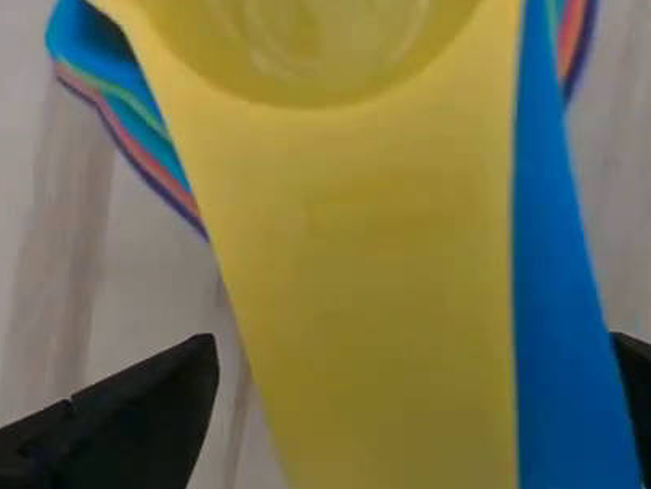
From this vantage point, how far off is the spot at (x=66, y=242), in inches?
approx. 5.7 in
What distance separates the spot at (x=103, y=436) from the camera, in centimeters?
approx. 6.8 cm
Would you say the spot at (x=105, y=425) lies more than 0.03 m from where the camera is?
yes
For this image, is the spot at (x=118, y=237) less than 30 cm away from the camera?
yes
